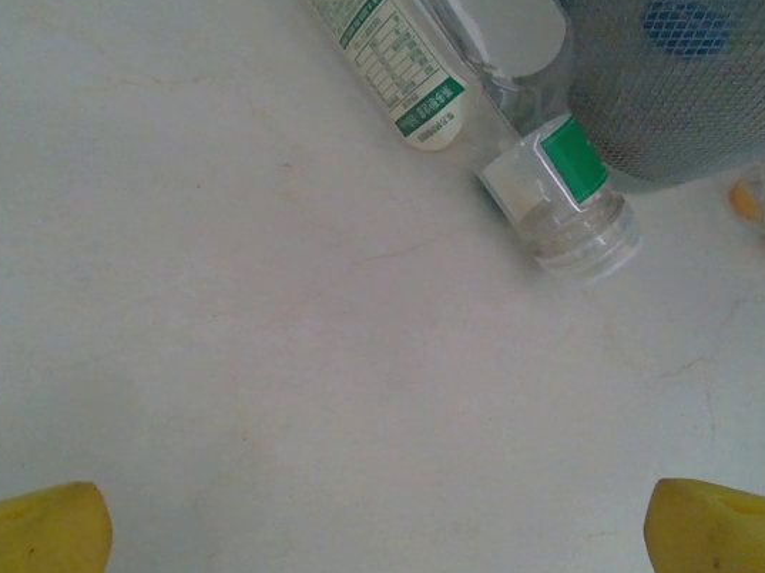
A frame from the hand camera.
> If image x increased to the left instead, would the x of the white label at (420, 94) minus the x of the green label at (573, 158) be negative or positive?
positive
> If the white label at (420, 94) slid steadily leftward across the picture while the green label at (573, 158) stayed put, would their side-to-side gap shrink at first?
no
